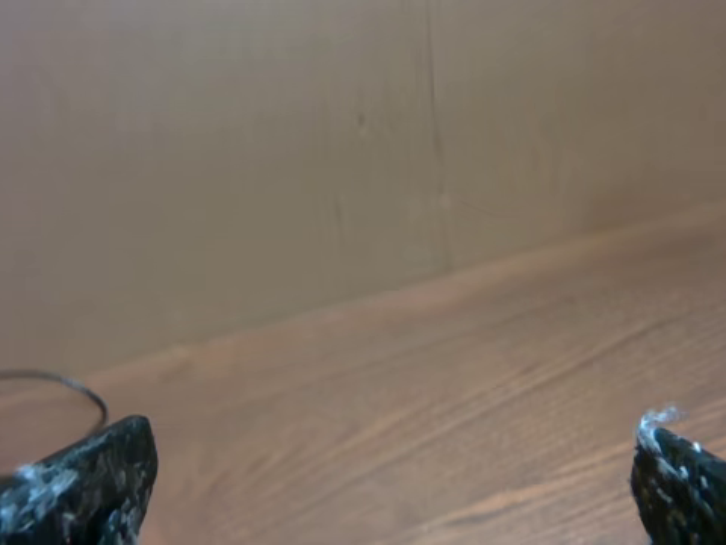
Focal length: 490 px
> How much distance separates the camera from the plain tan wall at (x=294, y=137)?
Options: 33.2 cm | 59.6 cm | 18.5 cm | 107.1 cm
59.6 cm
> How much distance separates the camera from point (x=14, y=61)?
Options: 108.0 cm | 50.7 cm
50.7 cm
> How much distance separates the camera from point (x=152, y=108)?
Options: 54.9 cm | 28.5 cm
54.9 cm
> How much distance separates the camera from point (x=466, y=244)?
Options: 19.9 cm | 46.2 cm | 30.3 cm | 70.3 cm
70.3 cm
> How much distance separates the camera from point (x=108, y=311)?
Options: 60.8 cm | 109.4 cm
60.8 cm
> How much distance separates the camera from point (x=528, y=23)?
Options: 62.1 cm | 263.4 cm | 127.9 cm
62.1 cm
